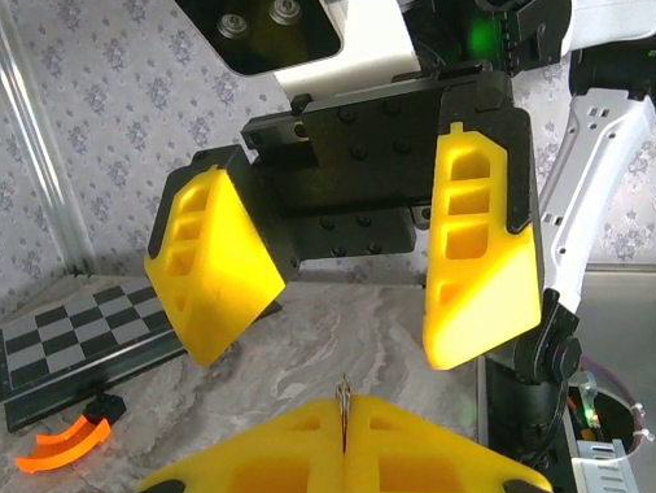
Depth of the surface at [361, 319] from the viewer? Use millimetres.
688 millimetres
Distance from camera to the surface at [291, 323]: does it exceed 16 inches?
yes
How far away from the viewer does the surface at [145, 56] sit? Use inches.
30 inches
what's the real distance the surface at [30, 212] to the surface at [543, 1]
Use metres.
0.89 metres
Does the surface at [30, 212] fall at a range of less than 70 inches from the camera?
yes
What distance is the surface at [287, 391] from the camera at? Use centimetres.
58 centimetres
